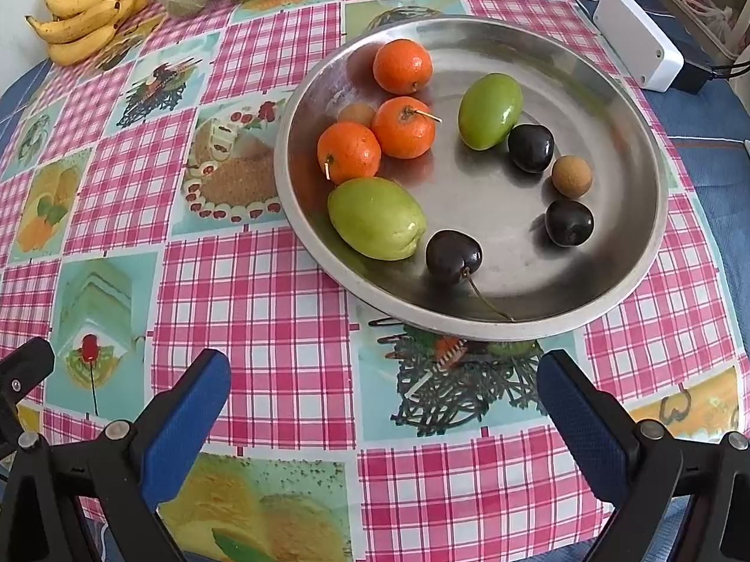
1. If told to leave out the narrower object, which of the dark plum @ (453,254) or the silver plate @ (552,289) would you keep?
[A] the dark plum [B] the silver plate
B
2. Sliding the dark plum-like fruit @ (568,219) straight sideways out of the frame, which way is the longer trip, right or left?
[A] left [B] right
A
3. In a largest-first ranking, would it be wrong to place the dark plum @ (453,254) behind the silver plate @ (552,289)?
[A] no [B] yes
A
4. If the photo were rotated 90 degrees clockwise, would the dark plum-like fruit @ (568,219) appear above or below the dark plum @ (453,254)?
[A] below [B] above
A
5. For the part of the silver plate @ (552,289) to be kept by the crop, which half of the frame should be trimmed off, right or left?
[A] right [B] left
B
